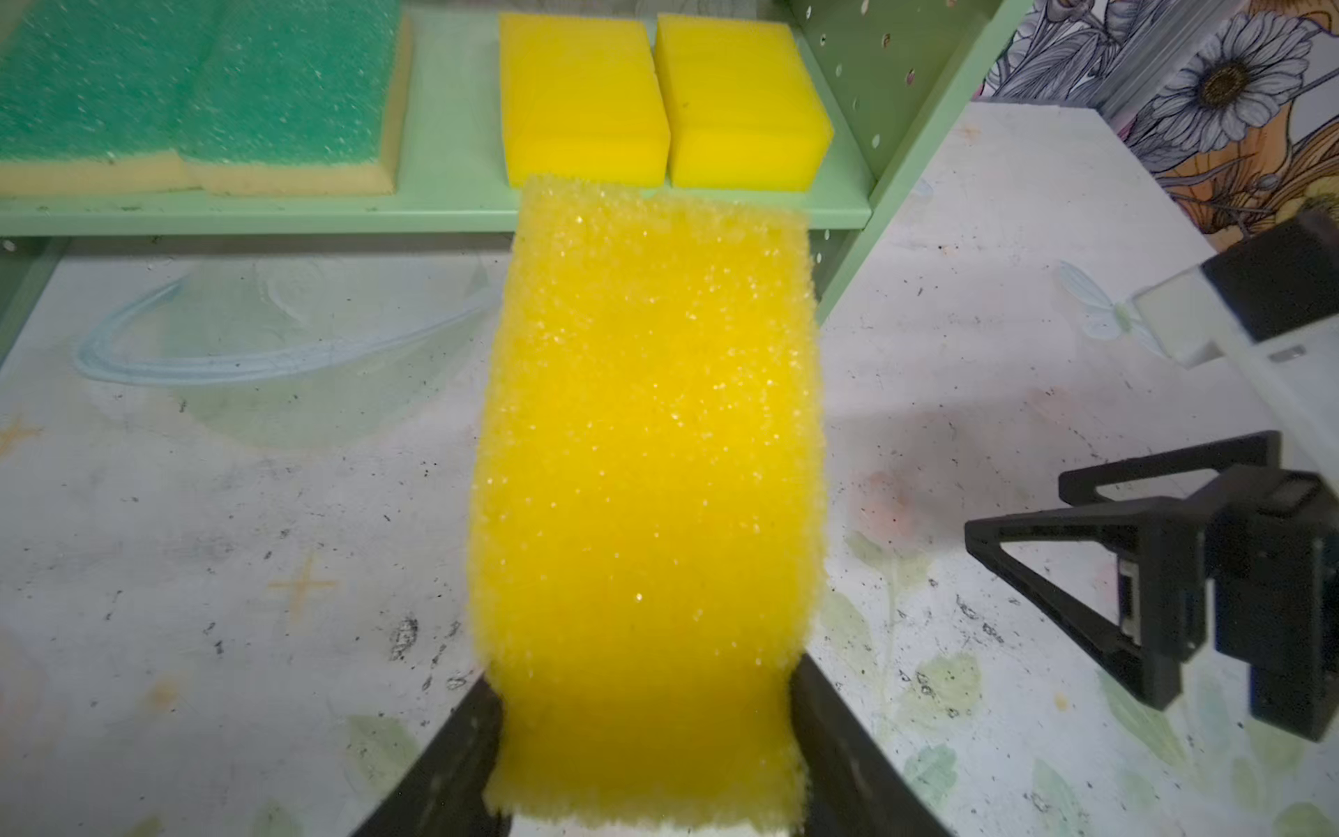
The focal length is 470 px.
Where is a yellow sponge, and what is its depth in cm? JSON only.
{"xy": [648, 510], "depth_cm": 8.6}
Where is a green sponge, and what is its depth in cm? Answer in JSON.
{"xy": [100, 62], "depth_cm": 18.2}
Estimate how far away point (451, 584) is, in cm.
25.2
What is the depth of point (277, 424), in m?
0.279
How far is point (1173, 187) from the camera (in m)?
0.560
